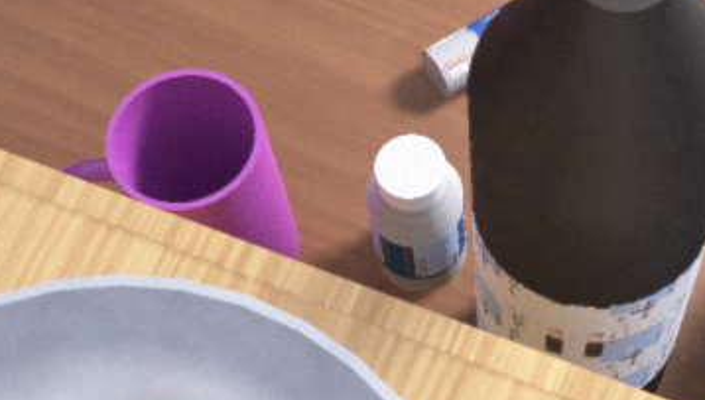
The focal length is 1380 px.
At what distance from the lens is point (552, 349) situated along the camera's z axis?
53.0cm

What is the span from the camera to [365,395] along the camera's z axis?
340mm

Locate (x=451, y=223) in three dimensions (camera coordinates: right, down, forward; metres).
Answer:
(0.044, 0.010, 0.609)

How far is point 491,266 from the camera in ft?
1.66

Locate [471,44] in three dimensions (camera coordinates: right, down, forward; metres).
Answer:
(0.059, -0.077, 0.688)

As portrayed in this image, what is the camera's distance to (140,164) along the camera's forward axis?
624 mm

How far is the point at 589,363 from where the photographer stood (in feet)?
1.76

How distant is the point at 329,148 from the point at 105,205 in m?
0.28

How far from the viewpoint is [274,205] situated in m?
0.61

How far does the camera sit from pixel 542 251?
0.45 metres

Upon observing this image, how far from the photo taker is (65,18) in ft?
2.46
